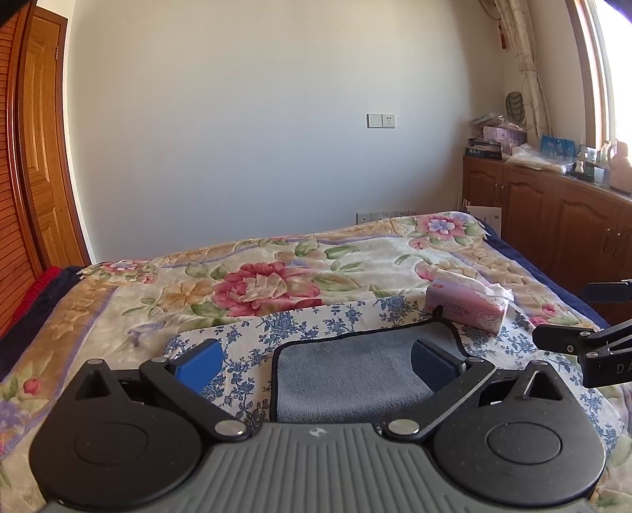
> Measure the pink tissue pack seen at (469, 308) to pixel (513, 307), straight line.
Approximately 129 millimetres
> Measure the blue-flowered white cloth seen at (252, 336) to the grey towel seen at (348, 371), straight line.
Approximately 196 millimetres
> Measure pixel (316, 143) to the floral blanket seen at (257, 284), straight line.
Approximately 1108 millimetres
> Measure pixel (194, 223) to pixel (537, 242), straight line.
Approximately 1878 millimetres
> Measure pixel (508, 313) to pixel (155, 283), straight line.
Approximately 883 millimetres
> From where this photo was taken, how far away is pixel (309, 290)?
Approximately 689 millimetres
> The blue-flowered white cloth seen at (252, 336) vs the floral blanket seen at (257, 284), which is nearer the lens?
The blue-flowered white cloth
> ok so pixel (513, 307) and pixel (316, 143), which one is further away from the camera in this shot
Pixel (316, 143)
